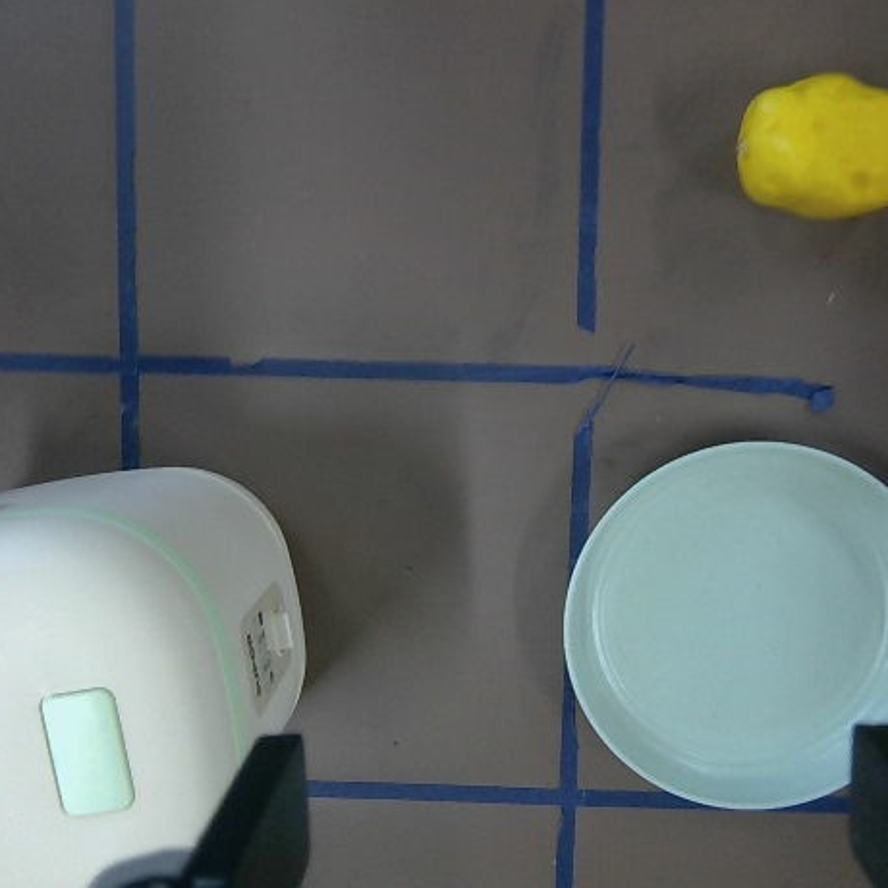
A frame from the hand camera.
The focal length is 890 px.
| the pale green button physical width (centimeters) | 2.6 |
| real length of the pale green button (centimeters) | 4.4 |
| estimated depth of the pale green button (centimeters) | 31.0 |
